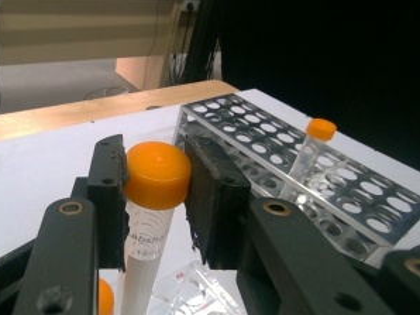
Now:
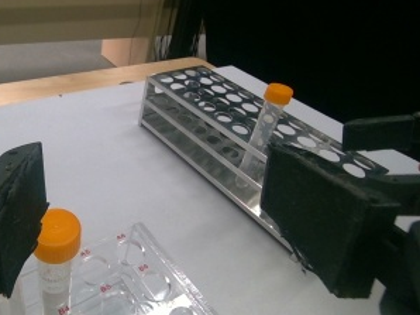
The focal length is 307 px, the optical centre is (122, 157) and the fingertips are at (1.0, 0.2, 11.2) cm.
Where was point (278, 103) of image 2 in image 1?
[321, 139]
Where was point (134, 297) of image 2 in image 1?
out of view
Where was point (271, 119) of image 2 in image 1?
[310, 151]
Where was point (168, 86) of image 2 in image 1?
[202, 116]
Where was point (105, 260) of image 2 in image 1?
[167, 299]
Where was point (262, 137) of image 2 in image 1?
[302, 169]
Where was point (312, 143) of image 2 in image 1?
[352, 175]
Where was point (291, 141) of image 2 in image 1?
[331, 174]
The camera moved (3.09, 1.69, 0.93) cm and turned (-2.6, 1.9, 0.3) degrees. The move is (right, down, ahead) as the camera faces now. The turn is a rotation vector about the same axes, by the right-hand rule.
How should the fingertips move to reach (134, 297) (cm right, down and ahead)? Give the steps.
Match in image 1: out of view, so can't triangulate
Depth by eye ≈ 16.1 cm
Right of the camera = (x - centre x) · depth / focal length = (134 - 122) · 16.1 / 307 = 0.6 cm
Down from the camera = (y - centre y) · depth / focal length = (297 - 157) · 16.1 / 307 = 7.3 cm
Offset = (right, down, depth) - fingertips = (0.6, 7.3, 16.1) - (1.0, 0.2, 11.2) = (-0.4, 7.1, 4.9) cm
Is that point where the fingertips would close? no
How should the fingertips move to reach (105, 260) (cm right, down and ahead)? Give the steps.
Match in image 1: (167, 299)
Lens distortion: small
With the camera's turn undone = (167, 299) rotated by (2.6, -1.9, -0.3) degrees = (157, 282)
Disparity in x = 157 - 105 = 52 px
Pixels from centre = 157 - 122 = 35 px
Depth = (focal length · move right - pixels from centre · move ahead) / disparity = (307 · 3.09 - 35 · 0.93) / 52 = (948.63 - 32.55) / 52 = 916.08 / 52 = 17.6 cm
Right of the camera = (x - centre x) · depth / focal length = (105 - 122) · 17.6 / 307 = -1.0 cm
Down from the camera = (y - centre y) · depth / focal length = (260 - 157) · 17.6 / 307 = 5.9 cm
Offset = (right, down, depth) - fingertips = (-1.0, 5.9, 17.6) - (1.0, 0.2, 11.2) = (-2.0, 5.7, 6.4) cm
Is that point where the fingertips would close? no
